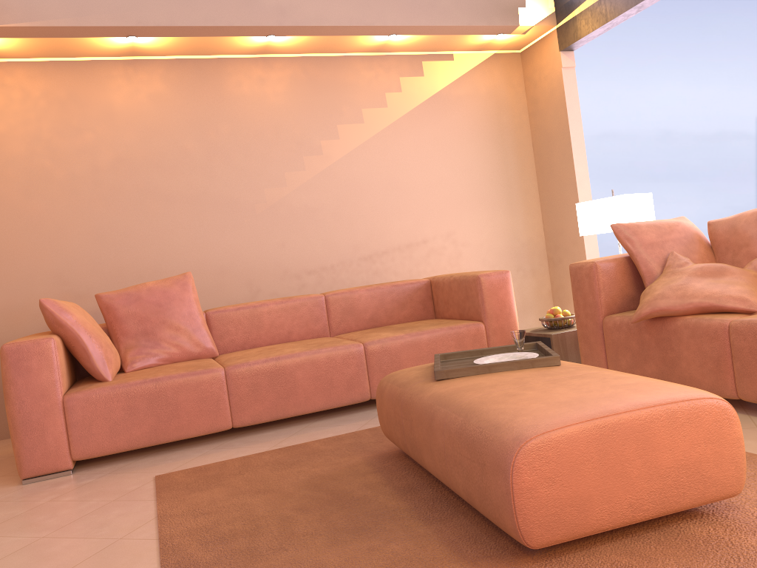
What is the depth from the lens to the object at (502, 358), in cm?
243.3
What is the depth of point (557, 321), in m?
3.929
